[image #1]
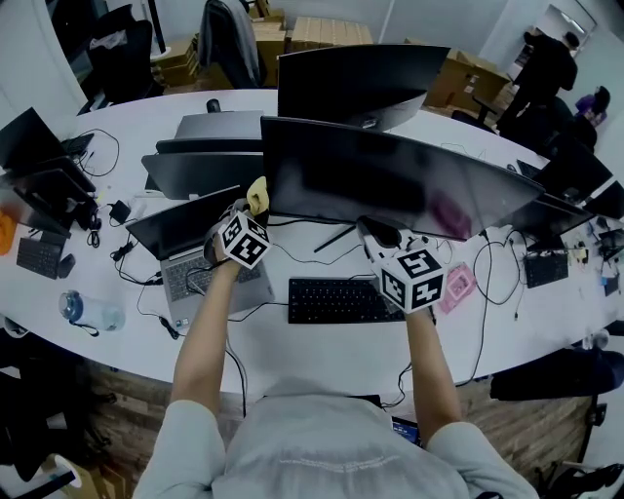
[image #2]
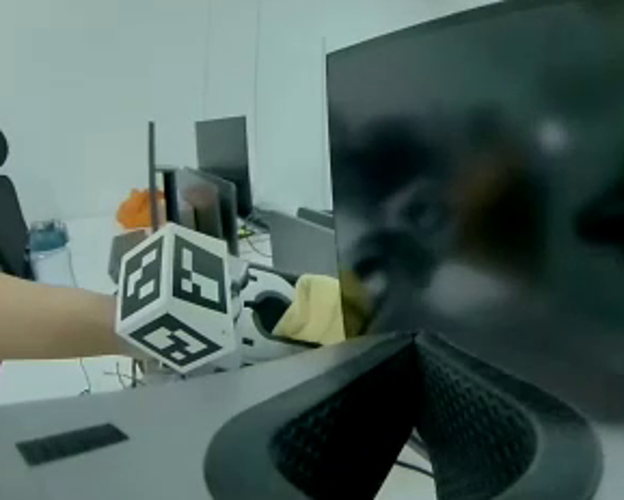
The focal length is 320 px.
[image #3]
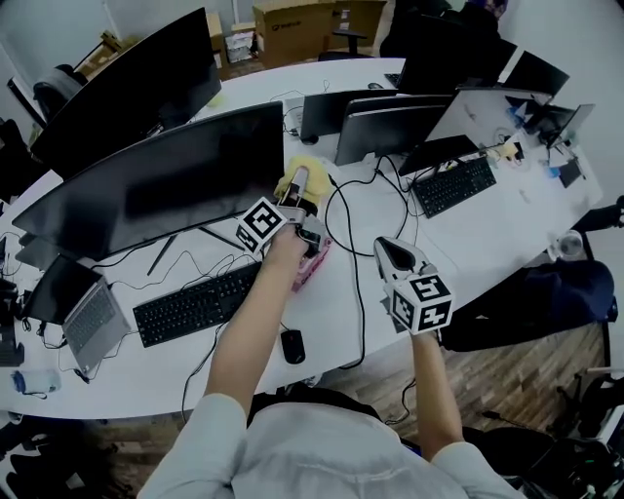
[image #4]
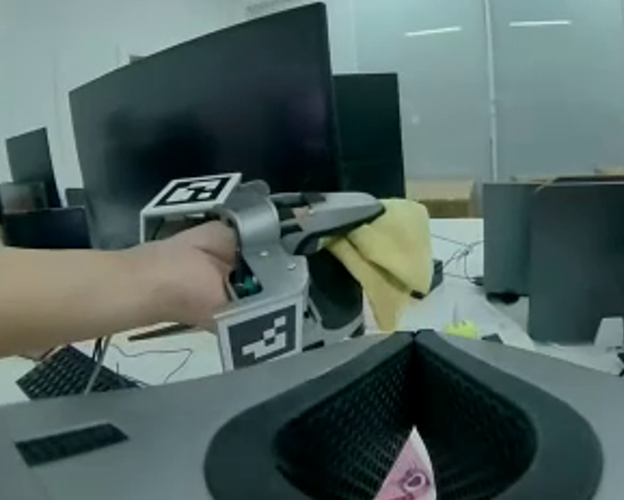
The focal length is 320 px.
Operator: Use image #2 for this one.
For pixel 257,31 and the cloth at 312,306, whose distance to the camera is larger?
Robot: Pixel 257,31.
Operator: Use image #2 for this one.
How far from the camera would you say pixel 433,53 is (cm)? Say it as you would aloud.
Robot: Sixteen centimetres.
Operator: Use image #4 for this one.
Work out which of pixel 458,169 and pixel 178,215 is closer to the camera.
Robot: Pixel 178,215.
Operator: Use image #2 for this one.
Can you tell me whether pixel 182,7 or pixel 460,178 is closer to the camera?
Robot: Pixel 460,178.
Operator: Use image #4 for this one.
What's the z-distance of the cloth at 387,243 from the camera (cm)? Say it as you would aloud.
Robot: Twenty-eight centimetres.
